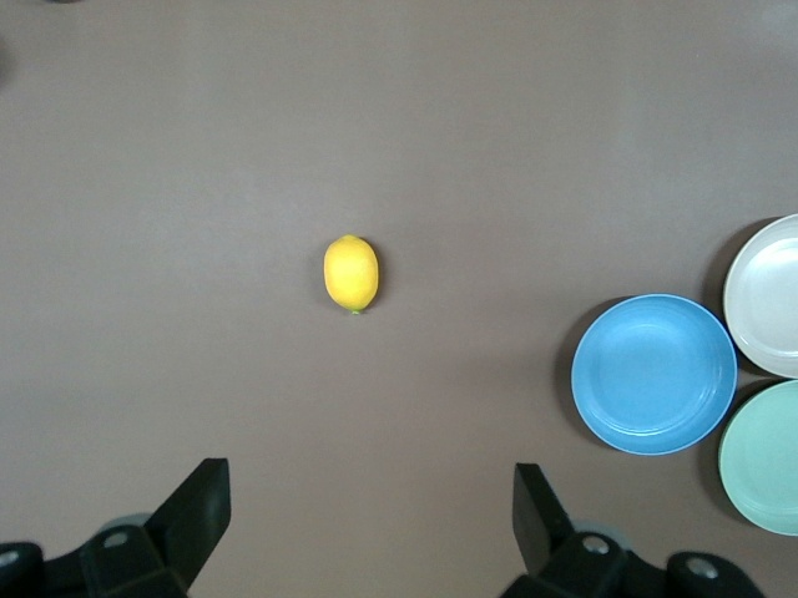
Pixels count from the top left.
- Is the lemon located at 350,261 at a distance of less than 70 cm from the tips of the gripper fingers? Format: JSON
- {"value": true}
